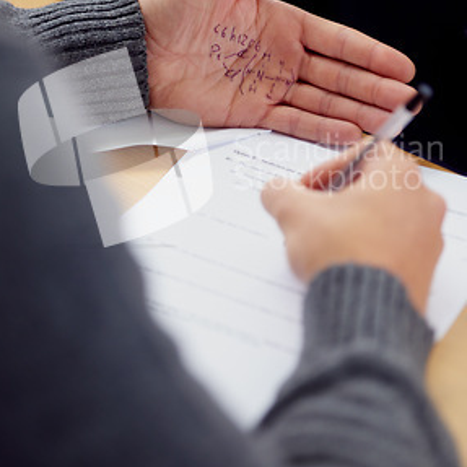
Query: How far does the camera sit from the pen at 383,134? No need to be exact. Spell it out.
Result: sixty-seven centimetres
